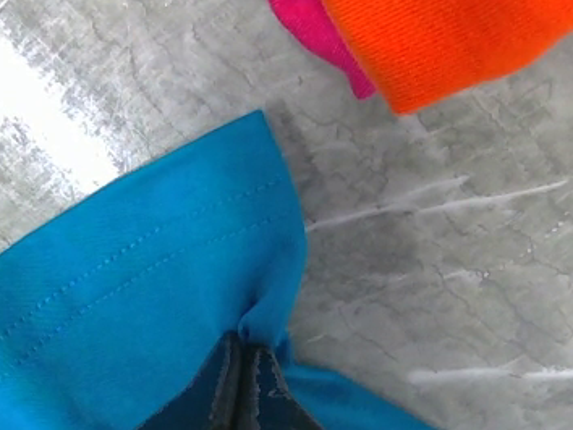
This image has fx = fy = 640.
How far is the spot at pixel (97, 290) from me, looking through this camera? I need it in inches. Roughly 5.7 in
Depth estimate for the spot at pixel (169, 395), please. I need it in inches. Roughly 6.0 in
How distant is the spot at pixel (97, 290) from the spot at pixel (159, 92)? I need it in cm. Roughly 4.7 cm
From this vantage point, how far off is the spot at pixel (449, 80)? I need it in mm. Roughly 91 mm
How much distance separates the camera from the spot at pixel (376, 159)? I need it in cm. Roughly 13.8 cm
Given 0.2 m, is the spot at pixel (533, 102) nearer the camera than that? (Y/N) Y
